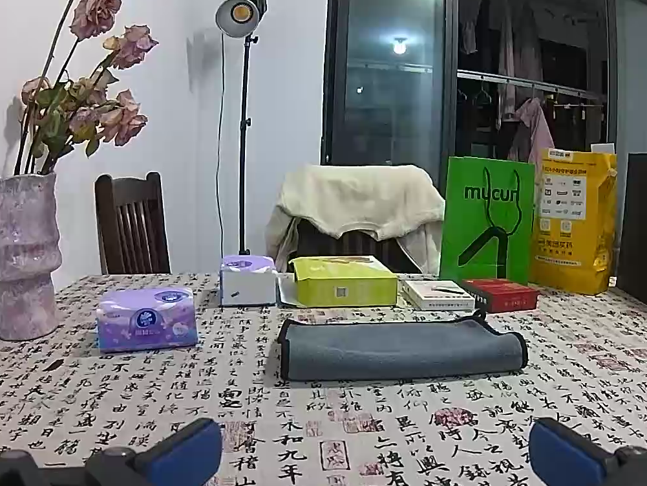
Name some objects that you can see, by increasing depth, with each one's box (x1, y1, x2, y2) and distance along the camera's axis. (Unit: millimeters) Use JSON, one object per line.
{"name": "purple tissue pack", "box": [96, 287, 198, 352], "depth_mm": 554}
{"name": "folded gray cloth", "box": [279, 313, 527, 381], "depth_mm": 564}
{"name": "dried pink rose", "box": [69, 107, 98, 135], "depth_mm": 569}
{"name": "dried pink rose", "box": [100, 90, 147, 146], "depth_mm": 570}
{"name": "dried pink rose", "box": [72, 69, 118, 105], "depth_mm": 588}
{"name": "dried pink rose", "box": [103, 25, 158, 69], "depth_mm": 604}
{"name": "yellow green box", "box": [292, 256, 398, 307], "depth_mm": 805}
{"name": "red box", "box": [459, 279, 538, 313], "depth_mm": 808}
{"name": "white book", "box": [401, 278, 476, 311], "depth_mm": 828}
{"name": "green paper bag", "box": [440, 157, 535, 283], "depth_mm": 947}
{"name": "yellow bag", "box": [531, 149, 617, 294], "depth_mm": 960}
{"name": "wooden chair", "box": [95, 172, 171, 274], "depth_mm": 1208}
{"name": "wooden chair", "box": [291, 219, 419, 274], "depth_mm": 1718}

